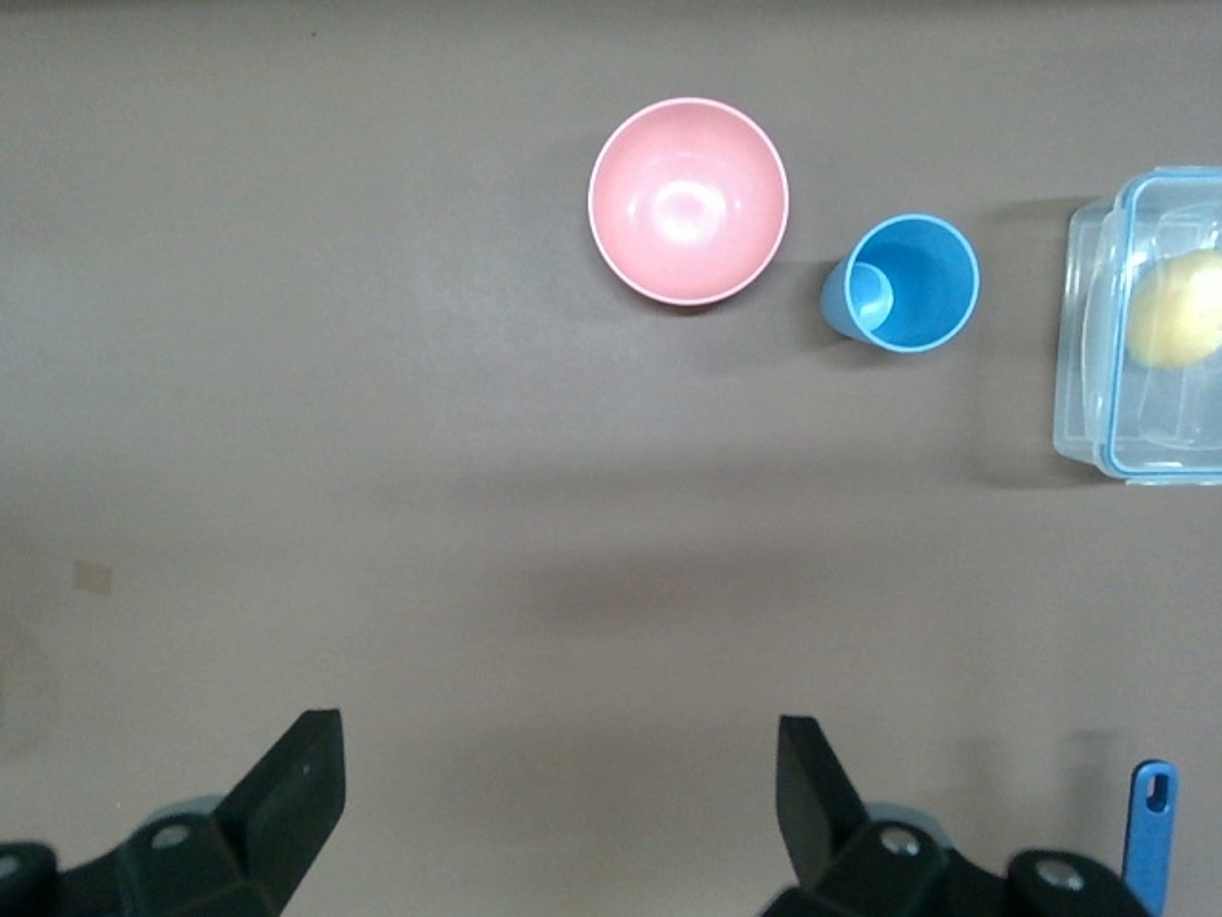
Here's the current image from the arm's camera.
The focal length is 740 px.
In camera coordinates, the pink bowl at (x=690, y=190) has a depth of 53 cm.
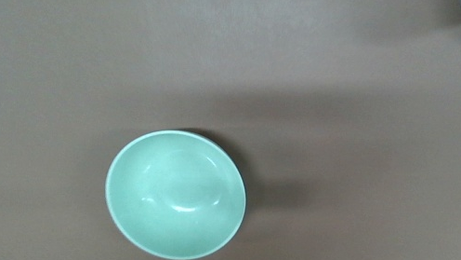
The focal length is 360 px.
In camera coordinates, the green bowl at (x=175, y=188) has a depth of 39 cm.
